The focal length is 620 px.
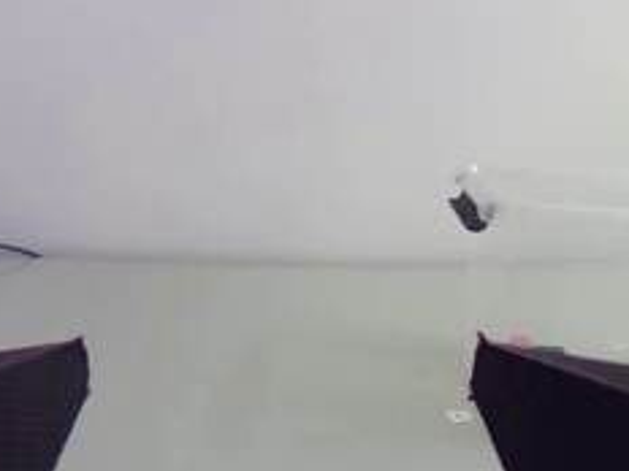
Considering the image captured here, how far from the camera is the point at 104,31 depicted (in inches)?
28.34

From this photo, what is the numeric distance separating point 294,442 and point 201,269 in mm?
399

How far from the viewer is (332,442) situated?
41.8 cm

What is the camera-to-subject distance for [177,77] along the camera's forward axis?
29.28 inches

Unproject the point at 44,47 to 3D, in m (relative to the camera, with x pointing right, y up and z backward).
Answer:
(-0.350, 0.243, -0.719)

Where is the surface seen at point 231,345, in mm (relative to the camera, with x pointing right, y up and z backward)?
(-77, -104, -568)

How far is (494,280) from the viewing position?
384mm

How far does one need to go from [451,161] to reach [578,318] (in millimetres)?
440

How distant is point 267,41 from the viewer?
738mm

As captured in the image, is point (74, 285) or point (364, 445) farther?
point (74, 285)

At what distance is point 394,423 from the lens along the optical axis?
1.461ft

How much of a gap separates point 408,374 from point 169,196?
0.415 m

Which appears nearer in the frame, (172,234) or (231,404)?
(231,404)

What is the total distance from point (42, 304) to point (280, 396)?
313 millimetres

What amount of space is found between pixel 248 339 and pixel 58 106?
1.361 ft

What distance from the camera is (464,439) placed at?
1.381 feet

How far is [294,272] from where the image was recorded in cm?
78.3

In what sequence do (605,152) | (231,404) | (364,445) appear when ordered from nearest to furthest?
1. (364,445)
2. (231,404)
3. (605,152)

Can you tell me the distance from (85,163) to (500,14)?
58.2cm

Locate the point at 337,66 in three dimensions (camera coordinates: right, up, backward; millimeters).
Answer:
(30, 212, -752)

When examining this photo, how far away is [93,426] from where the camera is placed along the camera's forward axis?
412 millimetres

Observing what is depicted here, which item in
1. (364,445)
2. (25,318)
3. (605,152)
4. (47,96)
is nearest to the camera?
(364,445)

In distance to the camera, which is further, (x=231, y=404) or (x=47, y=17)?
(x=47, y=17)
